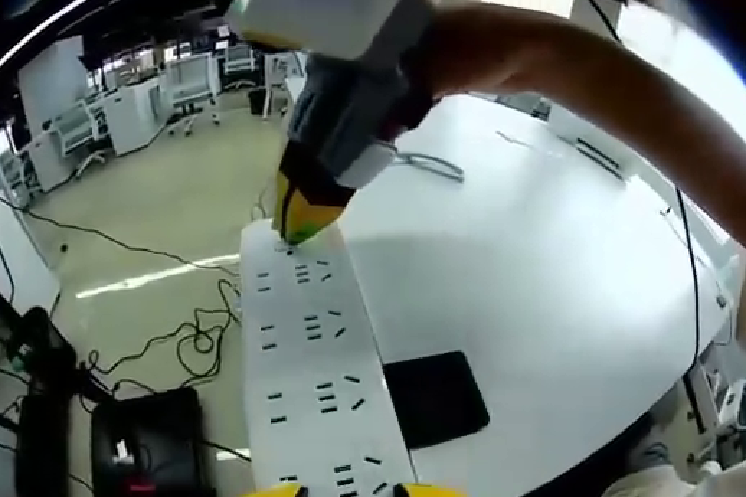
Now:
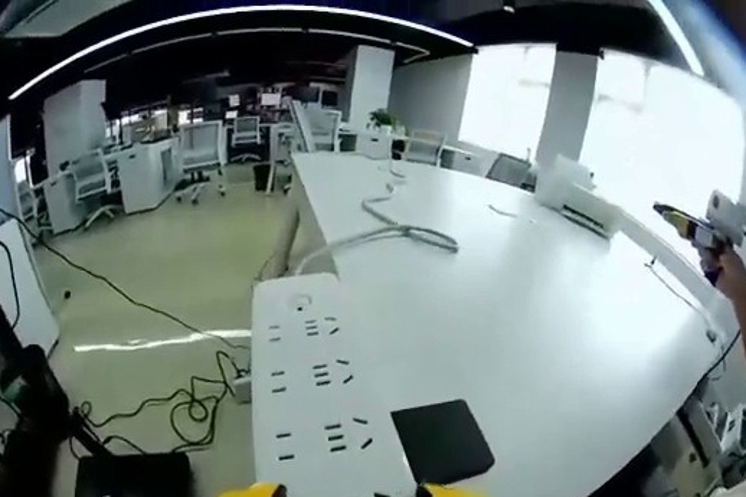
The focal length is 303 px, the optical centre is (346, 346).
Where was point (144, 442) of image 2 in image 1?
[153, 381]
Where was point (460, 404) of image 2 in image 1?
[457, 356]
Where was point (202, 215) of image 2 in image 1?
[196, 146]
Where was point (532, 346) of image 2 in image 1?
[537, 292]
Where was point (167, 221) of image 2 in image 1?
[161, 156]
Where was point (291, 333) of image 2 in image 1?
[281, 281]
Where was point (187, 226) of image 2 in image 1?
[182, 159]
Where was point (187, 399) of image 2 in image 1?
[192, 332]
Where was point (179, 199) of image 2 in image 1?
[171, 133]
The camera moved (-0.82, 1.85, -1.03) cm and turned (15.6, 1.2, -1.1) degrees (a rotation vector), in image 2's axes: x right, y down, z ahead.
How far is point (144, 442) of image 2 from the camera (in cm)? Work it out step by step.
In image 1: (153, 381)
Lens distortion: too large to triangulate
Estimated depth ≈ 84.2 cm
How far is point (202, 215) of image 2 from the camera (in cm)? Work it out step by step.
In image 1: (196, 146)
Lens distortion: too large to triangulate
Estimated depth ≈ 241.9 cm
